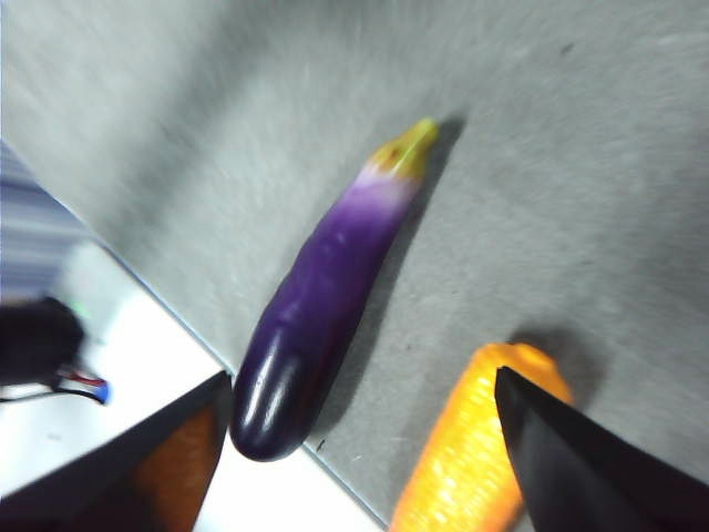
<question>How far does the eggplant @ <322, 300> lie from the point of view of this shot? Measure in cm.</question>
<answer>The camera is 25.0 centimetres from the eggplant @ <322, 300>.</answer>
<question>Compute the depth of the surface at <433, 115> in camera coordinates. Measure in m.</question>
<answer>Somewhere near 0.270 metres.</answer>
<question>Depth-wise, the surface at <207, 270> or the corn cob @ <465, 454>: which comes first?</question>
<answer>That would be the corn cob @ <465, 454>.</answer>
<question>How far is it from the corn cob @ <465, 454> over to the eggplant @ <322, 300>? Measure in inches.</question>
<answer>Somewhere around 3.9 inches.</answer>
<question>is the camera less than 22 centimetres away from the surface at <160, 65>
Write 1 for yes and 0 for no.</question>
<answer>0</answer>
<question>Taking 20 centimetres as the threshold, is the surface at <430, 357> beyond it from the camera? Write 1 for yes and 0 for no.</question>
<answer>1</answer>
